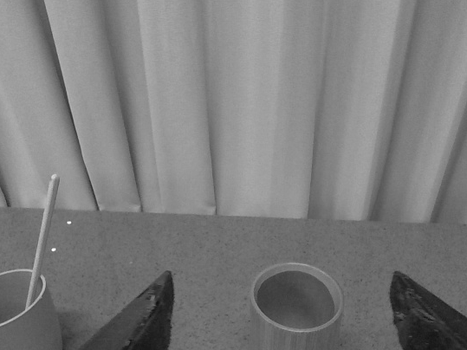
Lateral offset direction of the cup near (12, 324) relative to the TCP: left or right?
Left
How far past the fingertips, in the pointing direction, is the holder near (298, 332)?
12.0 centimeters
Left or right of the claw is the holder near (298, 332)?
Right
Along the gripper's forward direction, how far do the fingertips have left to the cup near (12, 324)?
14.0 centimeters
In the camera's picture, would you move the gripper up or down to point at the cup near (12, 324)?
Down
